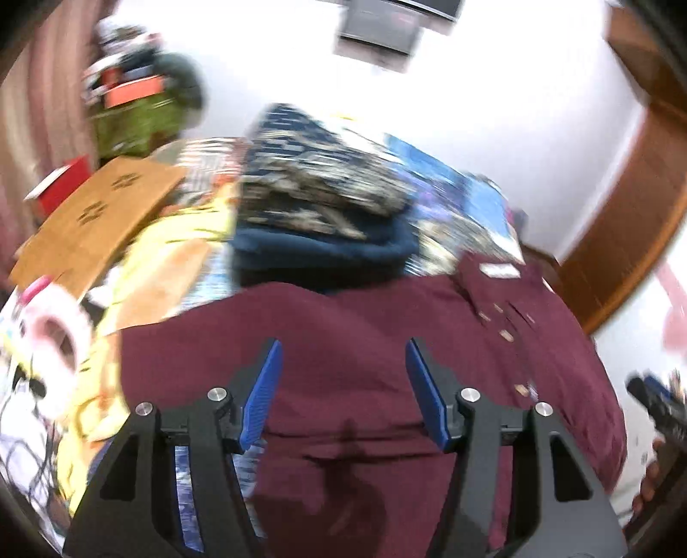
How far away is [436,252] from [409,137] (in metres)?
1.213

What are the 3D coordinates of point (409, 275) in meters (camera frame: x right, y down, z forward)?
(0.092, -0.004, 0.369)

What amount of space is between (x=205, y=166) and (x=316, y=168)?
28.65 inches

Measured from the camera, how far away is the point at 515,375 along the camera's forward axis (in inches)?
9.05

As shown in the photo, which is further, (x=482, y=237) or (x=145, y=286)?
(x=482, y=237)

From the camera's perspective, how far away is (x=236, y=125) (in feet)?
4.198

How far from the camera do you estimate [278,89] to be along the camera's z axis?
1.147 meters

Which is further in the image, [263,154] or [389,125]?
[389,125]

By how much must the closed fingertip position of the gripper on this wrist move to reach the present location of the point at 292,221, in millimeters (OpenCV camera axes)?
(-58, -97, 154)

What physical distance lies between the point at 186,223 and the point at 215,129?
139.2 cm

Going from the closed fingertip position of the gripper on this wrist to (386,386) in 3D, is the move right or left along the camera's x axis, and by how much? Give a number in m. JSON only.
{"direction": "right", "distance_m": 0.036}

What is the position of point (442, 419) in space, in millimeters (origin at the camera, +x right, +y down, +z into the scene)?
(29, 42, 67)

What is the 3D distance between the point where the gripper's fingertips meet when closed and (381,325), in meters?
0.166

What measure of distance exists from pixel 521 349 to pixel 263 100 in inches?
62.21

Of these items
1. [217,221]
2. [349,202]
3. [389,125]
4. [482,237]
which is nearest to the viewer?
[349,202]

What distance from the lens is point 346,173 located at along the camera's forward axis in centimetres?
26.9

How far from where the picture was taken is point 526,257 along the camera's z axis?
1.695 meters

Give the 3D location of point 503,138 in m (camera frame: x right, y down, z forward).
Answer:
(0.991, -0.871, 1.252)

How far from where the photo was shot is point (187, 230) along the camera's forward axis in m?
0.317

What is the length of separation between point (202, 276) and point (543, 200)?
2.151 meters

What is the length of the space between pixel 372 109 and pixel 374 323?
1.368m

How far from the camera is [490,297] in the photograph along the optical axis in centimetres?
34.3

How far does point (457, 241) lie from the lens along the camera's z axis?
43.1 cm

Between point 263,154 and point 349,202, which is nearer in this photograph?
point 263,154

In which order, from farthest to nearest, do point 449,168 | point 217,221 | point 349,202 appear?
point 449,168 > point 217,221 > point 349,202

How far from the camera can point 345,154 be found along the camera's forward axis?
285 mm

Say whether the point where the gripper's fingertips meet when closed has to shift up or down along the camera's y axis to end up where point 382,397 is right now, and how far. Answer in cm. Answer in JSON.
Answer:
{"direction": "down", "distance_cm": 6.4}
